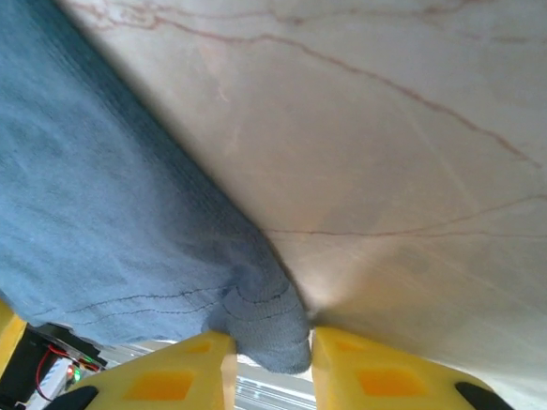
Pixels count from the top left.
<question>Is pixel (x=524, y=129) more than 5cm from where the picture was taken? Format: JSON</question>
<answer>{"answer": false}</answer>
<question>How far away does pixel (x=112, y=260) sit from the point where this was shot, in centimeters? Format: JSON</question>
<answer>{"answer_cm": 9.2}</answer>
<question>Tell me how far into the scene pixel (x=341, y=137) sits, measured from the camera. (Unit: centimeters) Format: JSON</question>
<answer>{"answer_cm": 4.6}</answer>
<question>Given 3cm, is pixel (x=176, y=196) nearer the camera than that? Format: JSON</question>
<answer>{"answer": false}</answer>
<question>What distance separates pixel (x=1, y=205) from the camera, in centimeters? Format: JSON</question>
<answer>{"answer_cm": 9.0}</answer>
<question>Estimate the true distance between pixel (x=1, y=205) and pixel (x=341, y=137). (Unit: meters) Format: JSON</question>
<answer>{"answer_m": 0.089}</answer>
